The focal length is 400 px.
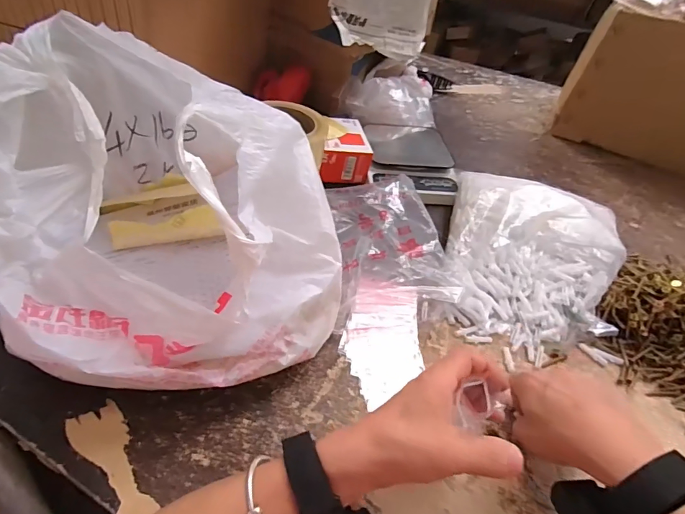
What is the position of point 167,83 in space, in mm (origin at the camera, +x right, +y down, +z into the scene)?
(-171, -169, 376)

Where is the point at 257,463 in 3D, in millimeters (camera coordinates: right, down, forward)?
(-59, 143, 275)

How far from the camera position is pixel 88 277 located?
11.56 inches

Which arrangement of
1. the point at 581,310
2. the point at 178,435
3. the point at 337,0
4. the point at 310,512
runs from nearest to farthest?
1. the point at 310,512
2. the point at 178,435
3. the point at 581,310
4. the point at 337,0

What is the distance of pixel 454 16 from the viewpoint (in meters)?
2.418

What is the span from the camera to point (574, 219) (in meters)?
0.543

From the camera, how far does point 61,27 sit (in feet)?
1.027

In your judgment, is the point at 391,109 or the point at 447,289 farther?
the point at 391,109

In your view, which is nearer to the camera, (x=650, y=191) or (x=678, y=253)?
(x=678, y=253)

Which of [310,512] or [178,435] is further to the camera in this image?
[178,435]

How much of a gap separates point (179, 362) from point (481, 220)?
1.354 feet

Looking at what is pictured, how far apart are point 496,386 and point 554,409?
0.200ft

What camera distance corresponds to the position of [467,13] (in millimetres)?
2391

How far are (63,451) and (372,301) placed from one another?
32.9cm

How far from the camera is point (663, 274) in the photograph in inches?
19.58

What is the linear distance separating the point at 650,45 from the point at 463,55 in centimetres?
182.3

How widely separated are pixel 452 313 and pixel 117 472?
14.50 inches

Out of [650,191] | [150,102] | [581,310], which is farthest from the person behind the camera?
[650,191]

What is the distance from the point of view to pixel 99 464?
30.4cm

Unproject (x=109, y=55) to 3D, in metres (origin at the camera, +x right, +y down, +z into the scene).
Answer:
(-0.217, -0.187, 0.353)

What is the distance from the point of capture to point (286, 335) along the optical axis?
356 millimetres

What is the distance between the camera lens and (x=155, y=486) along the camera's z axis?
0.303 metres

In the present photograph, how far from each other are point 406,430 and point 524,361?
0.239 meters
